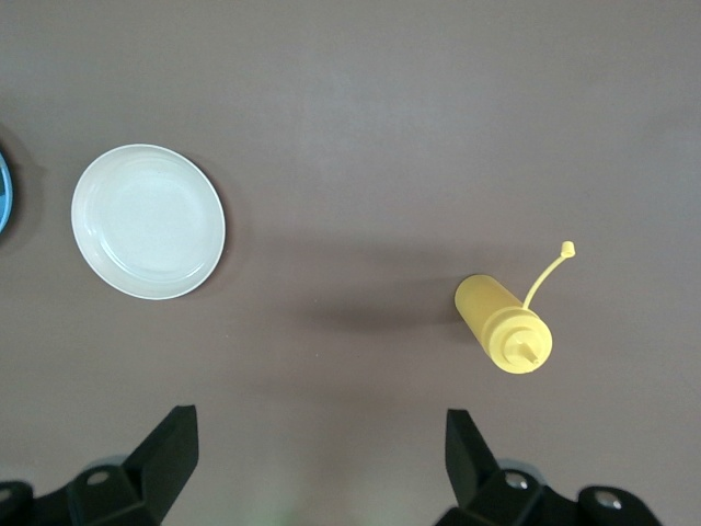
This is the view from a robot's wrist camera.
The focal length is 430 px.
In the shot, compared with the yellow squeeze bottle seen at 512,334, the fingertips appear lower.
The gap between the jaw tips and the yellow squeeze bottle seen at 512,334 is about 8 in.
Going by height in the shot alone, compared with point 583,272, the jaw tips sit lower.
